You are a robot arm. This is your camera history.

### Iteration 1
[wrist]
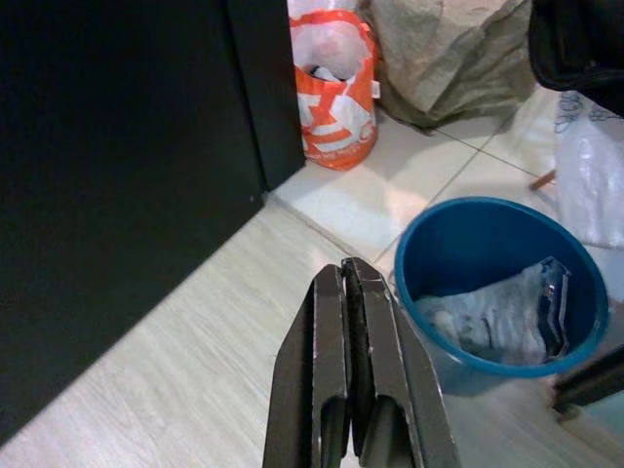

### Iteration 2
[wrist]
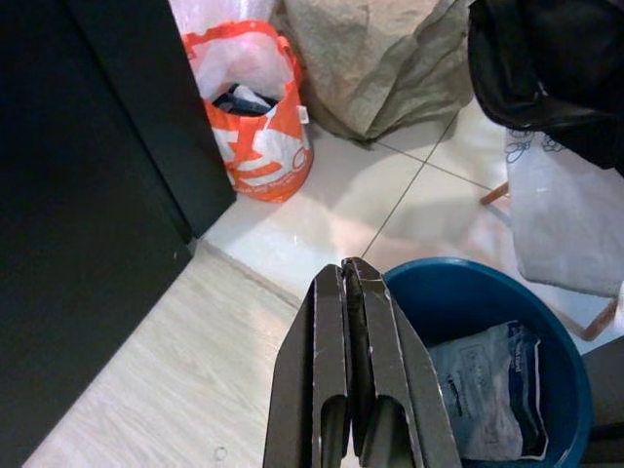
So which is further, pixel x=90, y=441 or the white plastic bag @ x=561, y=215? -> Pixel x=90, y=441.
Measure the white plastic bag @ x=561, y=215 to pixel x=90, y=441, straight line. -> 89.4 centimetres.
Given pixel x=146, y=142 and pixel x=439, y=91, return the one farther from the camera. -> Pixel x=439, y=91.
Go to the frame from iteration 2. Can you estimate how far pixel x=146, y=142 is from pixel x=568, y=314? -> 85.9 centimetres.
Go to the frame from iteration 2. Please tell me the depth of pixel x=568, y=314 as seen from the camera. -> 78.6 centimetres.
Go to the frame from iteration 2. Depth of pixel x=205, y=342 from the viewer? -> 80.2 centimetres.
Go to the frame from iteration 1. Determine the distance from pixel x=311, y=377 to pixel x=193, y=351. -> 83.7 centimetres.
